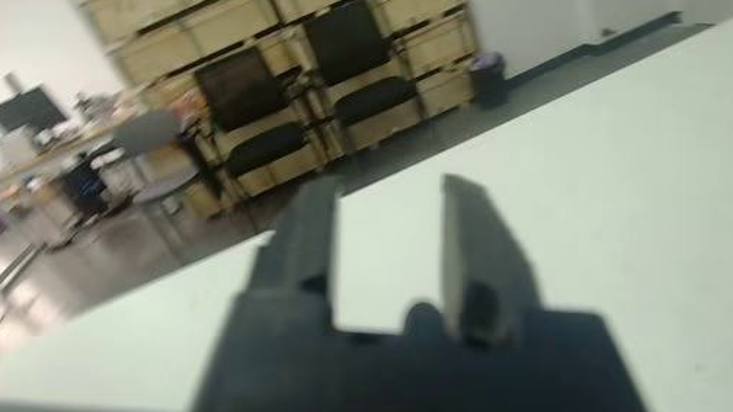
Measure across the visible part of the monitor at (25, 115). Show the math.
Actual size ≈ 41.4 cm
Opposite edges: (0, 128), (53, 102)
Apparent size = √((53 − 0)² + (128 − 102)²) = 59 px
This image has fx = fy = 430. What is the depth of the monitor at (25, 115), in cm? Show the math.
Depth = focal length × actual size ÷ apparent size = 430 × 41.4 ÷ 59 = 301.7 cm
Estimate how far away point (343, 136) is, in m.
2.220
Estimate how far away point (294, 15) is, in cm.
242.6
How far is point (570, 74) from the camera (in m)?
2.657
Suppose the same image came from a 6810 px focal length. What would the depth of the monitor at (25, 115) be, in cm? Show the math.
Depth = focal length × actual size ÷ apparent size = 6810 × 41.4 ÷ 59 = 4778.5 cm
